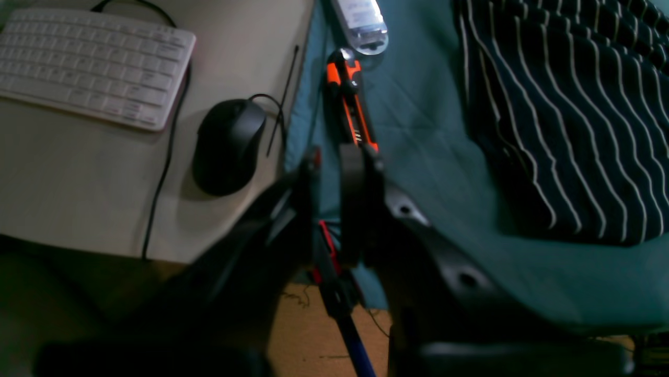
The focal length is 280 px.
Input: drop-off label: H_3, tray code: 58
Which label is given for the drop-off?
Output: H_3
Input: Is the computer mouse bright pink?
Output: No, it's black.
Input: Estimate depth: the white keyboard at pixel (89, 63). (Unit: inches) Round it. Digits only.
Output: 12
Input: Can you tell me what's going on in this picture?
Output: Dark gripper fingers reach over a workspace with a white keyboard and black mouse on a pale surface, beside a teal surface holding an orange and black tool and a dark striped cloth.
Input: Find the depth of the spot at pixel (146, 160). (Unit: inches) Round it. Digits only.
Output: 12
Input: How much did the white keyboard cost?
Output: The photo doesn't show what the keyboard cost, so I can't tell.
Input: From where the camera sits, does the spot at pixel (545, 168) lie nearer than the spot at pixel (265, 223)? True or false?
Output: False.
